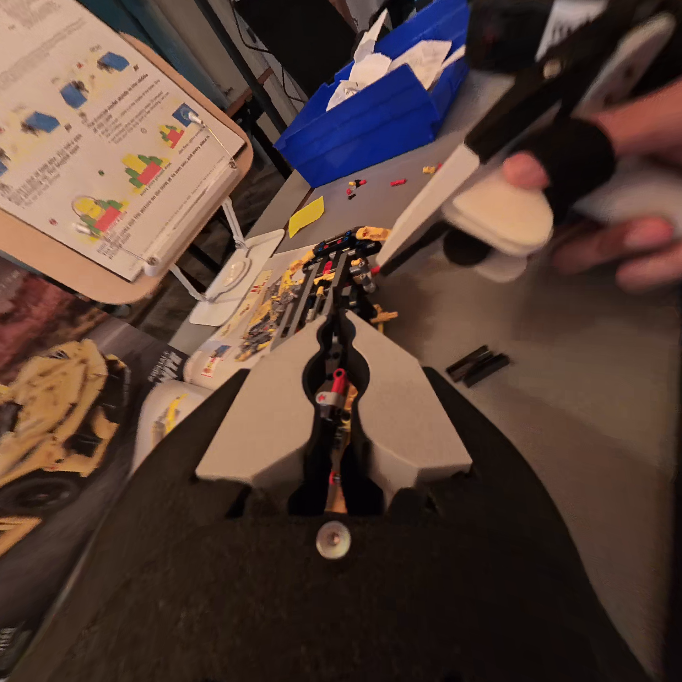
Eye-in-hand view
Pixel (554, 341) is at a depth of 7 inches.
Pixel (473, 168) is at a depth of 5 inches.
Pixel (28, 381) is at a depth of 13 inches.
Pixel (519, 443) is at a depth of 6 inches.
